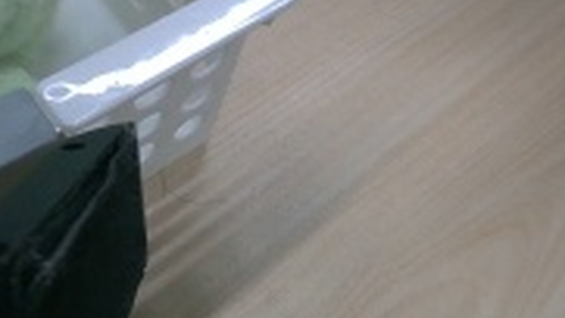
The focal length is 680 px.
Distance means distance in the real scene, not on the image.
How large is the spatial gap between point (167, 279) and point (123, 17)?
3.26 inches

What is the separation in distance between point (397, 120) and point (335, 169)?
32 mm

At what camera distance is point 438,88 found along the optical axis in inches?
9.37

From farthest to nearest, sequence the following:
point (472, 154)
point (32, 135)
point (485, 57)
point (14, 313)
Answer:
point (485, 57) → point (472, 154) → point (32, 135) → point (14, 313)

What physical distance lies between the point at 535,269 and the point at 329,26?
10.8 cm

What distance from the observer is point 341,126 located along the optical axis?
0.723 feet

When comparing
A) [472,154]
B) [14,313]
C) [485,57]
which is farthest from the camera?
[485,57]

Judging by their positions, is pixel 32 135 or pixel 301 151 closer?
pixel 32 135

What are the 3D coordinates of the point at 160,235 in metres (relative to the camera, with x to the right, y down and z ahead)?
(-0.033, 0.020, 0.189)

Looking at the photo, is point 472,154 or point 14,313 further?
point 472,154

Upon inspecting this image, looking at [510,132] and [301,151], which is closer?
[301,151]

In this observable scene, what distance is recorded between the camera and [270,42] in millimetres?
230

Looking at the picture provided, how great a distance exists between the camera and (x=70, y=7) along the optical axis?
216 mm

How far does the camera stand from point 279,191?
0.669ft

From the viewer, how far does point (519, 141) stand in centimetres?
23.5

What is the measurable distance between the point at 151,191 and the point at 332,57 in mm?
80

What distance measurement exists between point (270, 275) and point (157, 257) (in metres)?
0.031

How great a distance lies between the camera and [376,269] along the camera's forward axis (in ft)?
0.653

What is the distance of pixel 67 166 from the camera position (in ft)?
0.275

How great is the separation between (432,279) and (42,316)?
15.2cm

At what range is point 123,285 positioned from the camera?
0.089 meters

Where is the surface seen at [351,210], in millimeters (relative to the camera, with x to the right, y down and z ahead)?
(21, 15, 207)

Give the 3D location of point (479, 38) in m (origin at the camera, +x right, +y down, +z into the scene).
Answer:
(0.076, -0.047, 0.255)
